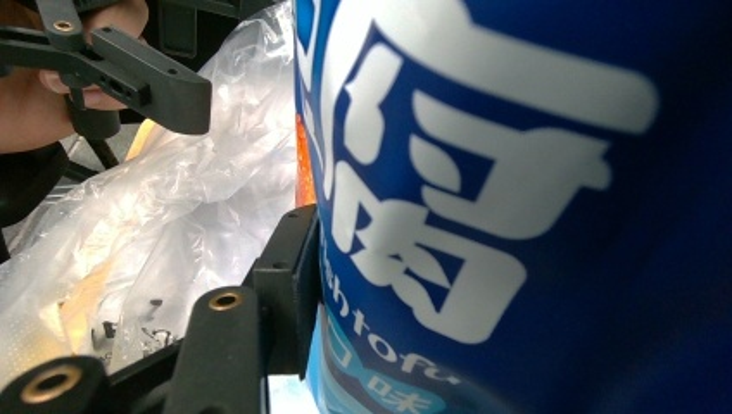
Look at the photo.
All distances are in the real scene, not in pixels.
The straight-line distance between the spot at (194, 164) and the spot at (126, 83) is 8.0 cm.
The photo places the spot at (23, 347) at a depth of 15.7 cm.
In this image, the depth of the spot at (71, 104) is roughly 20.7 cm.
Comparing the spot at (370, 337) with the spot at (192, 202), the object at greater depth is the spot at (192, 202).
